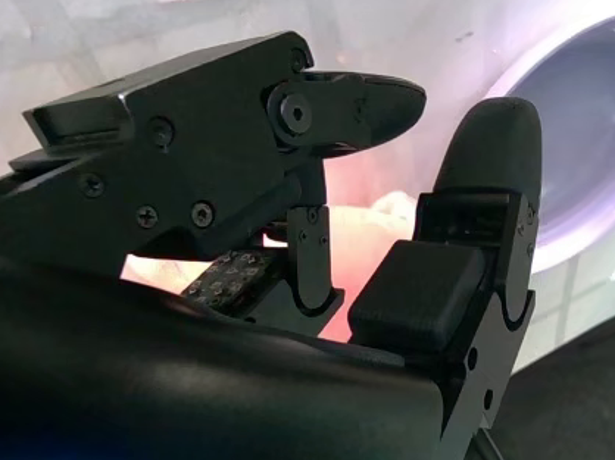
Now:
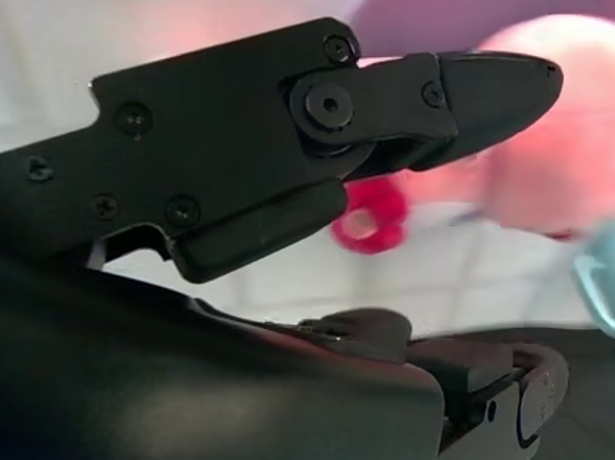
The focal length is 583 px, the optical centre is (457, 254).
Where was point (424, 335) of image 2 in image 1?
[542, 354]
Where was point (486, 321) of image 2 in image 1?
[590, 321]
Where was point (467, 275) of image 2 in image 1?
[568, 293]
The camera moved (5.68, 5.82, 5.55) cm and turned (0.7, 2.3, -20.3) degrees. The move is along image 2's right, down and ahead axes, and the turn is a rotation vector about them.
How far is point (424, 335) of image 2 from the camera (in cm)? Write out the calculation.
Match in image 1: (542, 354)
Lens distortion: small
Without the rotation = (542, 354) rotated by (-0.7, -2.3, 20.3) degrees = (478, 380)
Disparity in x = 478 - 424 = 54 px
Pixels from centre = 478 - 457 = 21 px
Depth = (focal length × move right - pixels from centre × move ahead) / disparity = (583 × 5.68 - 21 × 5.55) / 54 = (3311.44 - 116.55) / 54 = 3194.89 / 54 = 59.2 cm
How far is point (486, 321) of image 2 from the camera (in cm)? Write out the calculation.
Match in image 1: (590, 321)
Lens distortion: small
Without the rotation = (590, 321) rotated by (-0.7, -2.3, 20.3) degrees = (534, 365)
Disparity in x = 534 - 486 = 48 px
Pixels from centre = 534 - 457 = 77 px
Depth = (focal length × move right - pixels from centre × move ahead) / disparity = (583 × 5.68 - 77 × 5.55) / 48 = (3311.44 - 427.35) / 48 = 2884.09 / 48 = 60.1 cm
